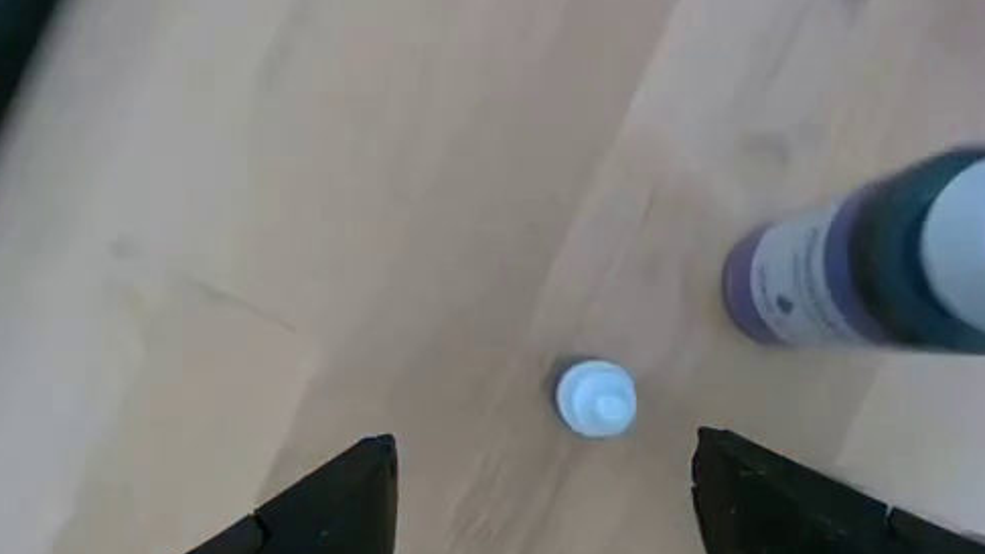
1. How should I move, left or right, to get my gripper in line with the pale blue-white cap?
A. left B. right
B.
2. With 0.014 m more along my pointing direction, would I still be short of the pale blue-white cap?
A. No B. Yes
B.
